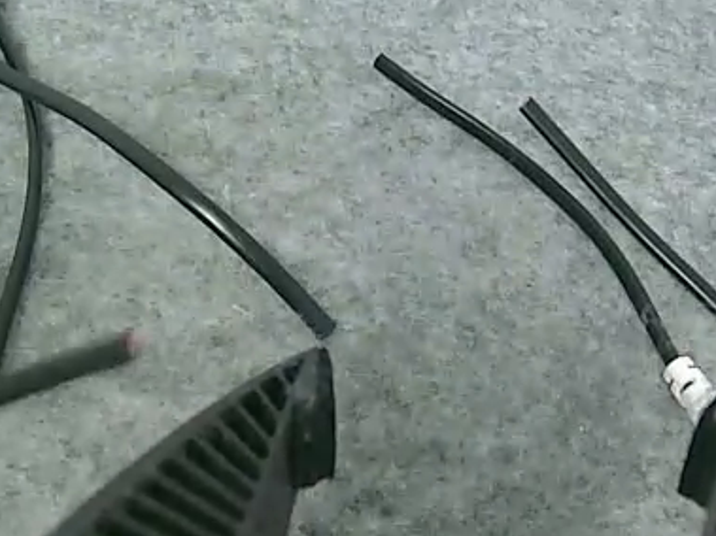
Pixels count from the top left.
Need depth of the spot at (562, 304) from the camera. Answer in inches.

8.6 in

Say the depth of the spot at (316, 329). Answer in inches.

7.9 in

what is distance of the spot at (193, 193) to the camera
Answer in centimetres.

20.9 cm

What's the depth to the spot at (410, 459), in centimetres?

19.2 cm

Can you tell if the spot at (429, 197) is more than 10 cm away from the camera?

yes

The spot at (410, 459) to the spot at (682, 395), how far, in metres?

0.070 m

